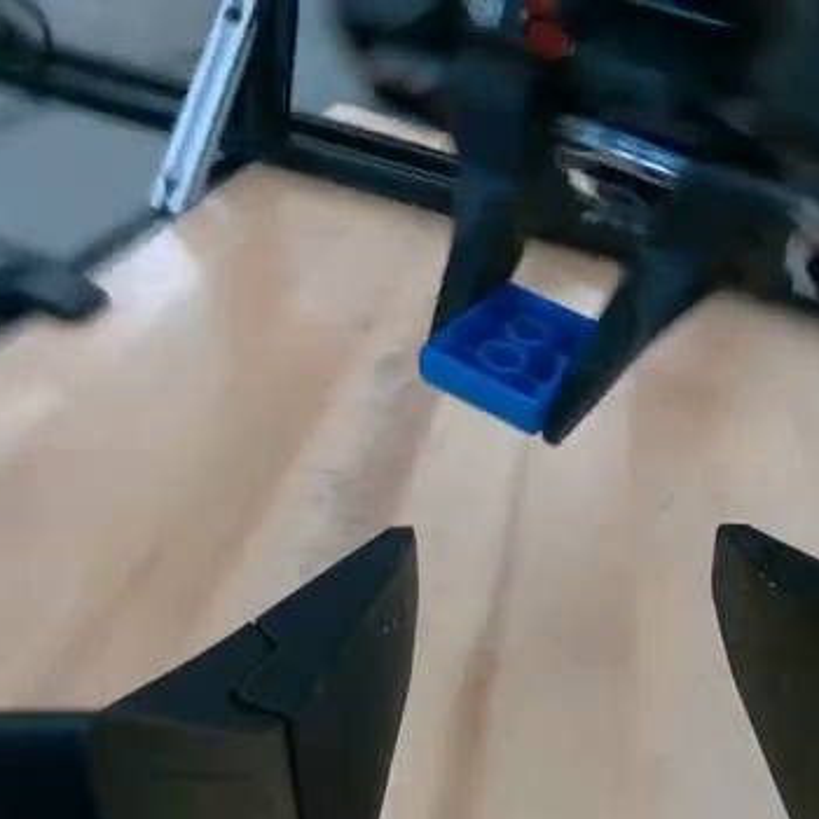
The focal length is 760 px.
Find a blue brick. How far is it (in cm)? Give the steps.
Position in the image: (494, 361)
Edge pixels: (451, 322), (562, 377)
Span in the image = √((562 - 451)² + (377 - 322)²) = 124 px
Actual span ≈ 3.2 cm
Distance = focal length · actual span / span in the image = 760 · 3.2 / 124 = 19.6 cm
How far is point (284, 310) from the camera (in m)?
0.389
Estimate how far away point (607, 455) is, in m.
0.353
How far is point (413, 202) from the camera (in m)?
0.538
